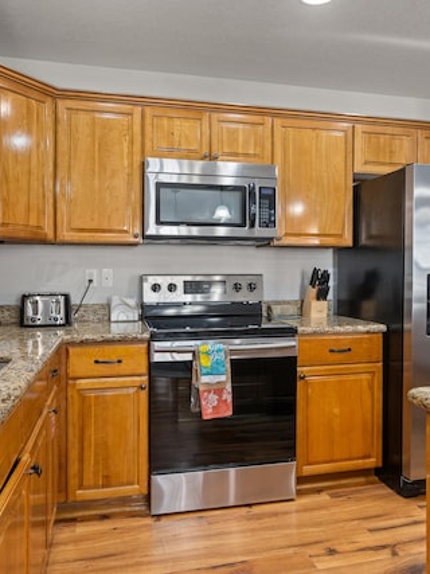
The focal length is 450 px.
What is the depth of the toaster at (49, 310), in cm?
250.4
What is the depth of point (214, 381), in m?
2.170
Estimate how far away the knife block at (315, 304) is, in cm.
280.5
